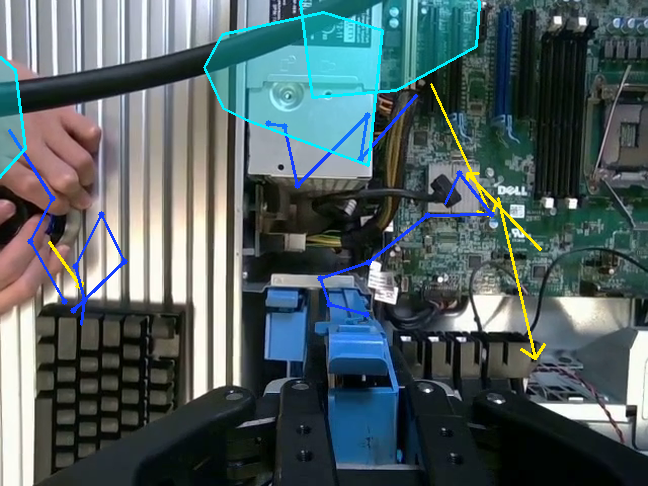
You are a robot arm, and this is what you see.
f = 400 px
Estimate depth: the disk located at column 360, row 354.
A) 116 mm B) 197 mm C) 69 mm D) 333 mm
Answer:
A
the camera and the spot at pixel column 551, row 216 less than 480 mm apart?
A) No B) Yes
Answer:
B
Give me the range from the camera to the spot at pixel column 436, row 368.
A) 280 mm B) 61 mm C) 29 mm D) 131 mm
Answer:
A
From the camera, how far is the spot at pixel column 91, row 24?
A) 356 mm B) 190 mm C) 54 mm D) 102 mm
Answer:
A
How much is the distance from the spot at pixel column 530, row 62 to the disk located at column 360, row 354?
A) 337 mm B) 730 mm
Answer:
A
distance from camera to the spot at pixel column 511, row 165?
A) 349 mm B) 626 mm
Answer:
A
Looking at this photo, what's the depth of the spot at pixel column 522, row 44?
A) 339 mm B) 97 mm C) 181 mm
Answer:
A
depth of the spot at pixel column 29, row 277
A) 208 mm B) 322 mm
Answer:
B
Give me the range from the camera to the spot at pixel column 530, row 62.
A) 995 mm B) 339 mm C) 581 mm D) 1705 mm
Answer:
B
